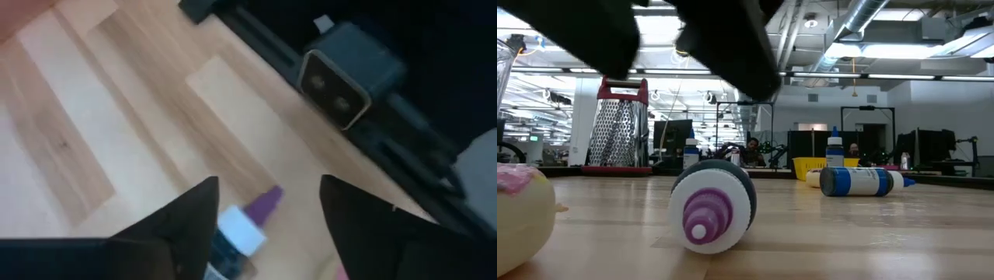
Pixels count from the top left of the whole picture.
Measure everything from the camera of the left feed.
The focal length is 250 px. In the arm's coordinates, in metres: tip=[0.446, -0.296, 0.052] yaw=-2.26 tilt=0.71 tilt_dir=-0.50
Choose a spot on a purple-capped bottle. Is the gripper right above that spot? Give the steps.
Purple-capped bottle: pixel (242, 228)
Going straight down, the gripper lands at: (279, 201)
Gap right in the image: about -0.018 m
Gap up in the image: about -0.016 m
Image right, in the arm's axes = (cos(yaw), sin(yaw)) = (cos(-2.26), sin(-2.26)) = (-0.636, -0.772)
Image up, in the arm's axes = (-sin(yaw), cos(yaw)) = (0.772, -0.636)
Move = gap right * image right + gap up * image up = -0.018 * (-0.636, -0.772) + (-0.016) * (0.772, -0.636) = (-0.001, 0.024) m
New position = tip + move = (0.446, -0.296) + (-0.001, 0.024) = (0.445, -0.272) m
Length of the move = sqrt((-0.001)^2 + 0.024^2) = 0.024 m
Lined up (within 0.02 m)? 0.024 >= 0.02, so no
